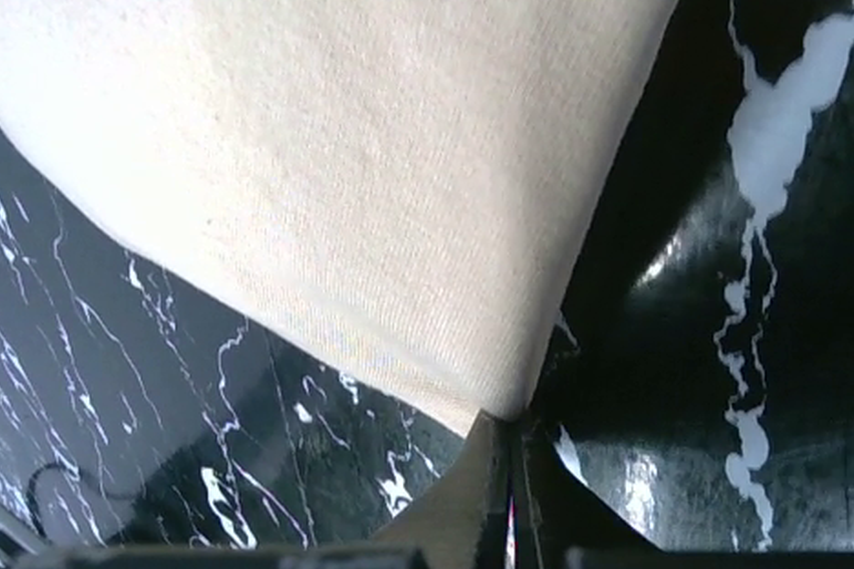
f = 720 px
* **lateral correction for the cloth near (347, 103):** left
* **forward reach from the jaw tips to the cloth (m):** 0.031
